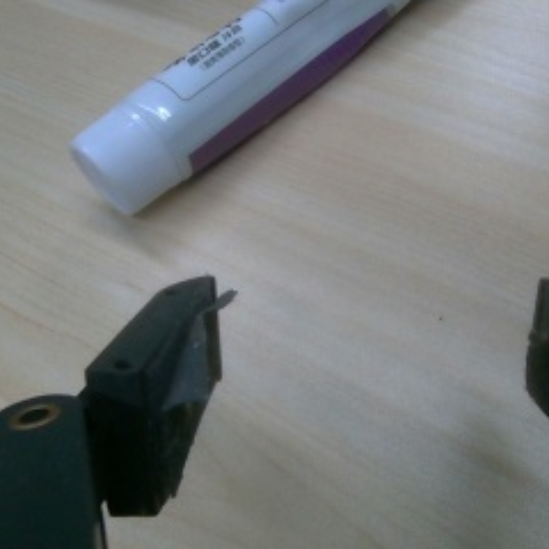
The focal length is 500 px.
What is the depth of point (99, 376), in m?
0.063
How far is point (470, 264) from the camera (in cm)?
14.9
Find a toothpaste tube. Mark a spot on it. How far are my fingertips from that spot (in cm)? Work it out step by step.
Where the fingertips would meet: at (367, 303), depth ≈ 11.2 cm
Toothpaste tube: at (236, 78), depth ≈ 15.7 cm
Ahead = object depth − fingertip depth = 15.7 − 11.2 = 4.5 cm
Right of the fingertips ≈ -3.8 cm
Down from the fingertips ≈ -6.9 cm
Straight-line distance = √(ahead² + right² + down²) = √(4.5² + (-3.8)² + (-6.9)²) = 9.1 cm
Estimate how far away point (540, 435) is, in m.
0.125
